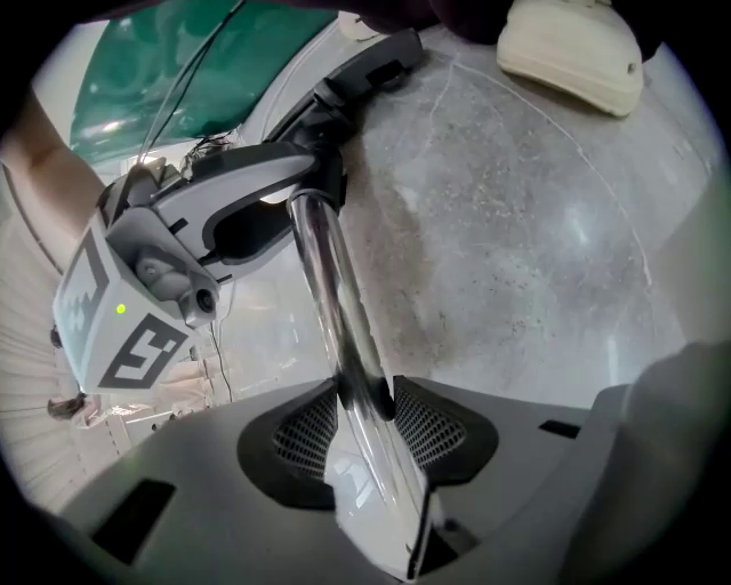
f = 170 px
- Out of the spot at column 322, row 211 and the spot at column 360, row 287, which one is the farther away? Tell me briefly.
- The spot at column 360, row 287.
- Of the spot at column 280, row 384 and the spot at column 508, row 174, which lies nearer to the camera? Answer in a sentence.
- That's the spot at column 508, row 174.
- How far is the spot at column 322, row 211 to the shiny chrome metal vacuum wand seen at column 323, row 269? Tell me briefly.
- About 4.1cm.
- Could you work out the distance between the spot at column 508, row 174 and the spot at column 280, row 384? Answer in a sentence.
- I'd say 40.5cm.
